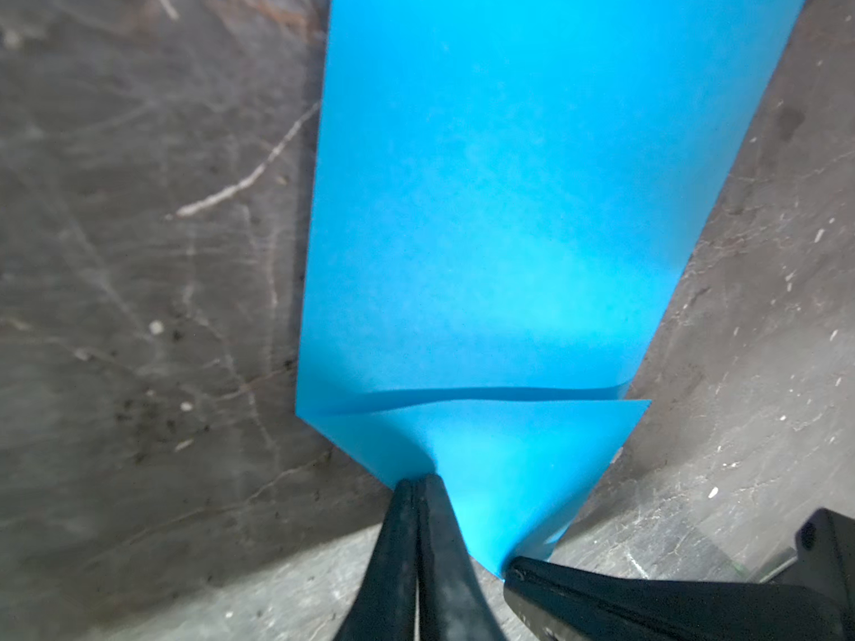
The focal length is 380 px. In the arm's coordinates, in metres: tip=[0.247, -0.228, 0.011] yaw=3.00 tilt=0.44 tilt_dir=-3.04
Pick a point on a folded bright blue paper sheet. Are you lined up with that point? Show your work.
Folded bright blue paper sheet: at (491, 202)
Spot straight below the gripper: (408, 495)
Offset right in the image ≈ 0.016 m
Offset up in the image ≈ 0.069 m
Image right, in the arm's axes = (cos(yaw), sin(yaw)) = (cos(3.00), sin(3.00)) = (-0.990, 0.141)
Image up, in the arm's axes = (-sin(yaw), cos(yaw)) = (-0.141, -0.990)
Move = offset right × image right + offset up × image up = 0.016 × (-0.990, 0.141) + 0.069 × (-0.141, -0.990) = (-0.026, -0.066) m
Target = tip + move = (0.247, -0.228) + (-0.026, -0.066) = (0.221, -0.294) m
Distance to move = √((-0.026)² + (-0.066)²) = 0.071 m
Lined up (within 0.02 m)? 0.071 ≥ 0.02, so no
